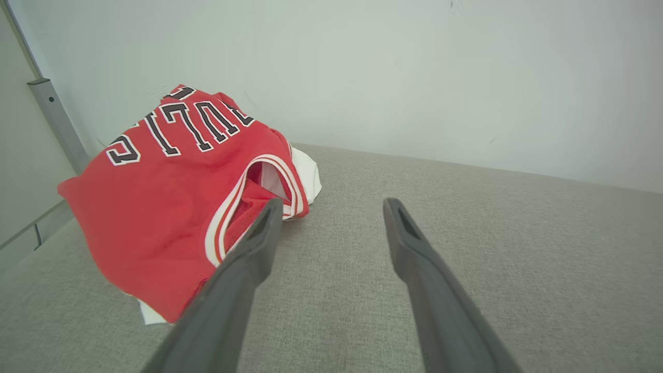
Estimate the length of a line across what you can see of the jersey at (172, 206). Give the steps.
Actual size ≈ 18.7 cm
Opposite edges: (98, 267), (269, 128)
Apparent size = sqrt((269 - 98)^2 + (267 - 128)^2) = 220 px
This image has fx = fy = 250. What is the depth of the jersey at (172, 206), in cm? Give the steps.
Depth = focal length * actual size / apparent size = 250 * 18.7 / 220 = 21.2 cm
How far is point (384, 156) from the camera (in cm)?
41.4
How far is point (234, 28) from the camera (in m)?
0.496
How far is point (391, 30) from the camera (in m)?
0.469
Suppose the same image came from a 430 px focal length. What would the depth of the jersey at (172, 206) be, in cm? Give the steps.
Depth = focal length * actual size / apparent size = 430 * 18.7 / 220 = 36.5 cm
